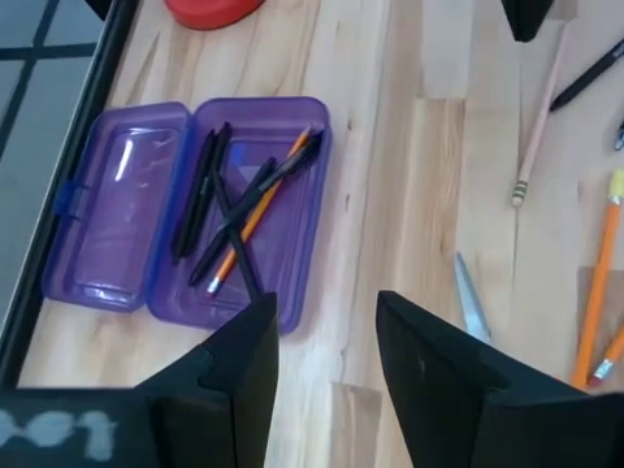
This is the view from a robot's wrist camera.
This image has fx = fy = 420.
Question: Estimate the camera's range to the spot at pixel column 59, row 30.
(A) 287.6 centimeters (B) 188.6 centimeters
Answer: (B)

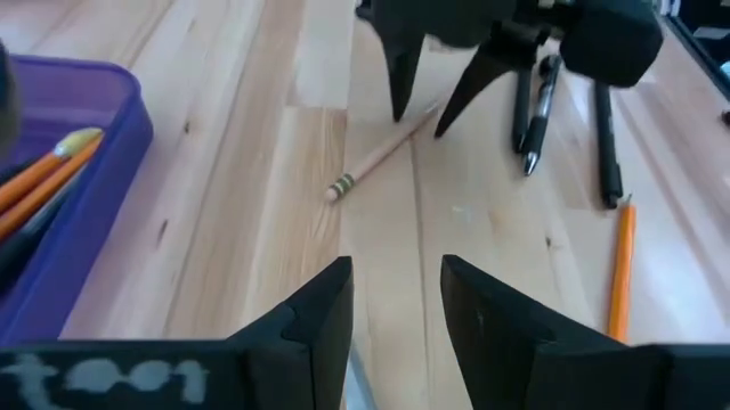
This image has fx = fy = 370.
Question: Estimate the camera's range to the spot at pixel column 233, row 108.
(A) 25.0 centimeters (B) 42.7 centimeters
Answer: (A)

